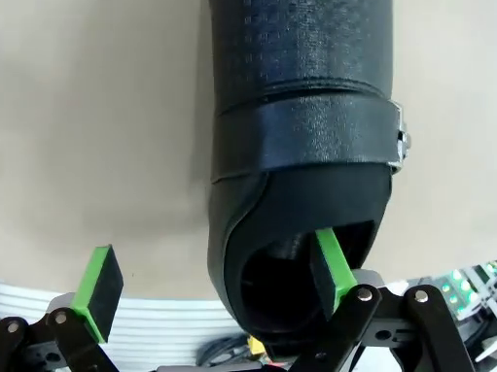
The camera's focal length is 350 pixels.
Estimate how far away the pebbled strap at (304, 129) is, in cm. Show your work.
Real span ≈ 2.0 cm
Edges: (301, 97), (308, 164)
Span in pixels = √((308 − 301)² + (164 − 97)²) = 67 px
Depth = focal length × real span / span in pixels = 350 × 2.0 / 67 = 10.4 cm
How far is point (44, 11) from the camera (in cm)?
14.2
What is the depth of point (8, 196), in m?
0.193
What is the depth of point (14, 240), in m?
0.212
